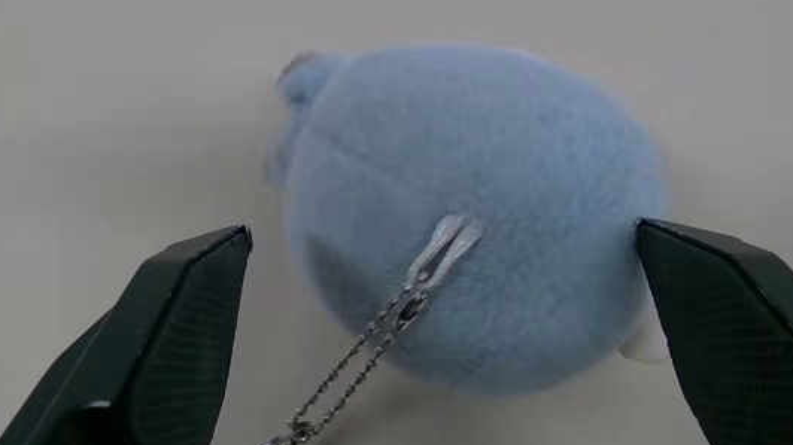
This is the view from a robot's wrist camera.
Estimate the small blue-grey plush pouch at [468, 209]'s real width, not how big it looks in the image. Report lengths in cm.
6.4 cm.
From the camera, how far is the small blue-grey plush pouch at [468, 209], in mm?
97 mm.
